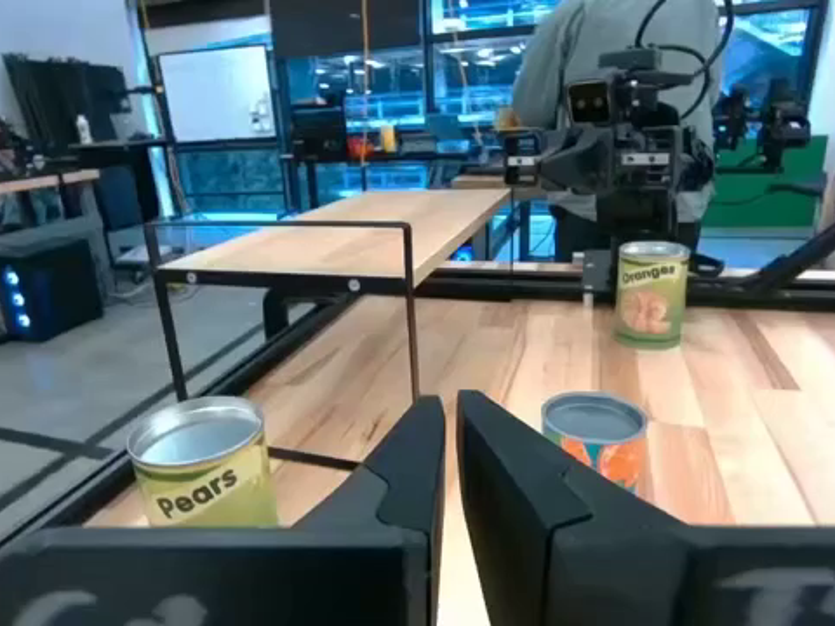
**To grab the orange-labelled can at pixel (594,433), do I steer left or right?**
right

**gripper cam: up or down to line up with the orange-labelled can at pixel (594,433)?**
down

